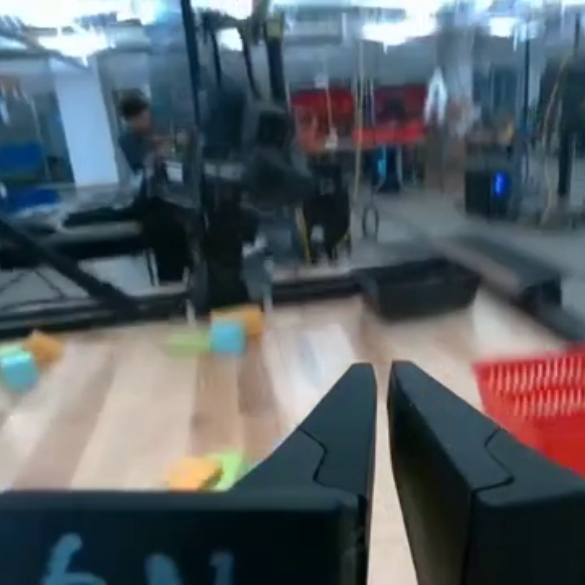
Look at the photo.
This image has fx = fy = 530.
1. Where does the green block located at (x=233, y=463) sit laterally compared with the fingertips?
left: 8.0 cm
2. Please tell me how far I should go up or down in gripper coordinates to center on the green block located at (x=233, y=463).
down: 18.8 cm
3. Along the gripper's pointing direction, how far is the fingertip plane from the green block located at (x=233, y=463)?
21.5 cm
